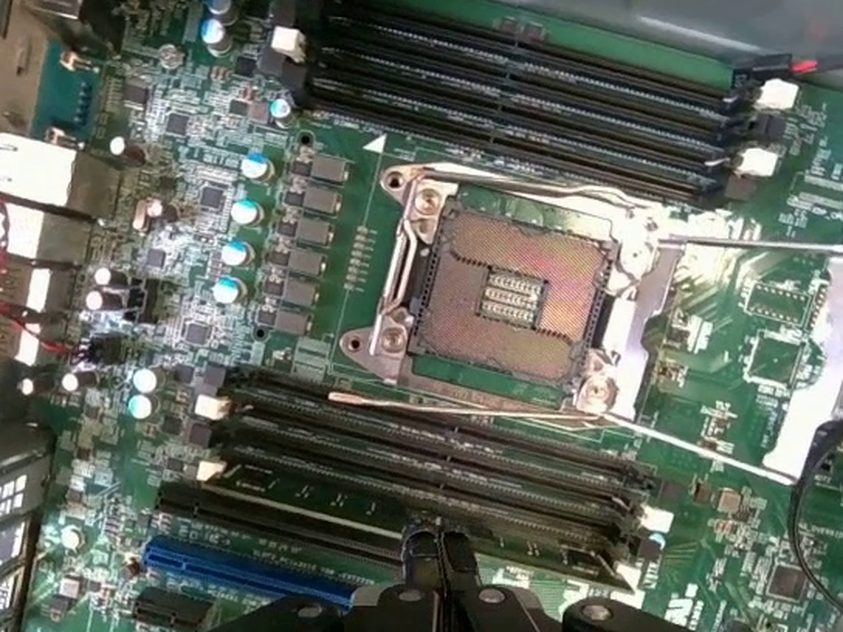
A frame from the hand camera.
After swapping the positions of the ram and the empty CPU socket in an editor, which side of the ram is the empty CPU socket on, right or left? left
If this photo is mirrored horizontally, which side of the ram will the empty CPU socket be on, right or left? left
